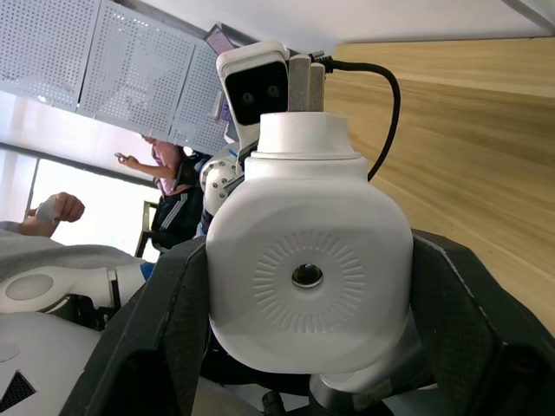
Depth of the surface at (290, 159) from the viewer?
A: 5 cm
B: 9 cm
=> B
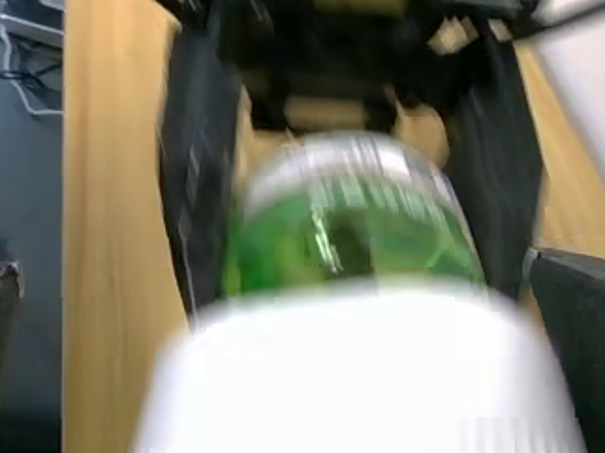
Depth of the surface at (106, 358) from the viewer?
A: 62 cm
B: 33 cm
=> B
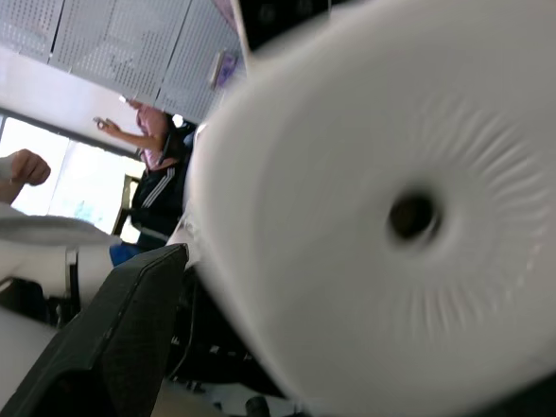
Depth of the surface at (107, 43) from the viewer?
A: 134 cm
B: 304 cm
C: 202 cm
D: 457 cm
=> A
